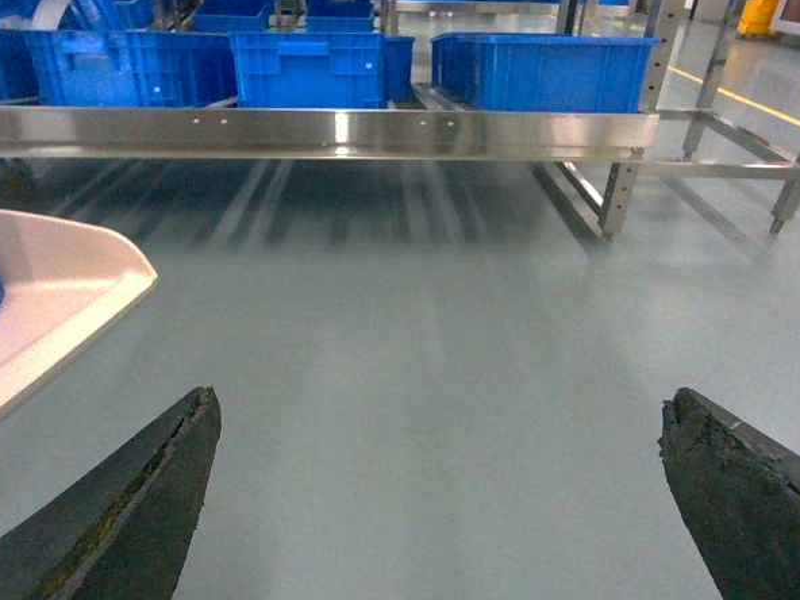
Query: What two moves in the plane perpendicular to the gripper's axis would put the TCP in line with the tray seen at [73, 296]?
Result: The gripper should go 18.9 centimetres left and 8.5 centimetres down.
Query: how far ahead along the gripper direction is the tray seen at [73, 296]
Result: 17.9 centimetres forward.
